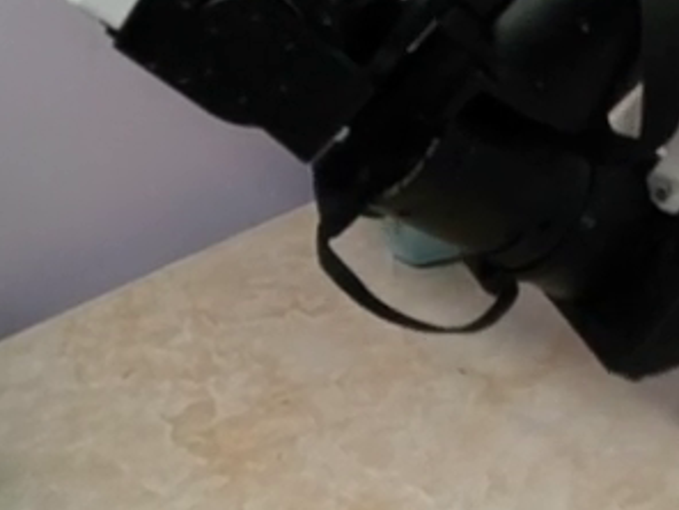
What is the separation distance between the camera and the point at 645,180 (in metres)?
0.405

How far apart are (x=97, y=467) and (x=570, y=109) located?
0.338 meters

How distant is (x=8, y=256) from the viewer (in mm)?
769

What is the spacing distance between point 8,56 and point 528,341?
1.250ft

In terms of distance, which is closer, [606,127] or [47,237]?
[606,127]

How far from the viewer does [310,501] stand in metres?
0.517

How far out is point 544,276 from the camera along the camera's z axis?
0.405 meters

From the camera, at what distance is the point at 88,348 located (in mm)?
699

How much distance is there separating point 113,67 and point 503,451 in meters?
0.395

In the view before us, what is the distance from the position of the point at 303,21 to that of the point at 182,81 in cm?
4.4

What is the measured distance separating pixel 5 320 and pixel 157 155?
0.499 ft

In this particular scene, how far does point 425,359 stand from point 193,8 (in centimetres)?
29.2

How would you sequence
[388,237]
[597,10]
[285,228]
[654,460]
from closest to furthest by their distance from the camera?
[597,10] < [654,460] < [388,237] < [285,228]

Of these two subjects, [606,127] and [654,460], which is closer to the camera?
[606,127]

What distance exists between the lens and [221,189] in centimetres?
82.2

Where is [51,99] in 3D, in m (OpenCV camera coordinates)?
(-0.188, -0.100, 0.752)

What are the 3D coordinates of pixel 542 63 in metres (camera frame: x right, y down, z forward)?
(0.060, -0.057, 0.342)

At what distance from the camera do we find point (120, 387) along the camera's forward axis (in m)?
0.649

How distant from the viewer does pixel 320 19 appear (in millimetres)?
341

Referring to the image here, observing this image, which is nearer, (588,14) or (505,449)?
(588,14)

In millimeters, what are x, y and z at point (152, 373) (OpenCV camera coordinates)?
(-105, 66, 654)

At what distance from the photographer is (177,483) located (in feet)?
1.824

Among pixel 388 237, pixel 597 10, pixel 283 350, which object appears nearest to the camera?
pixel 597 10
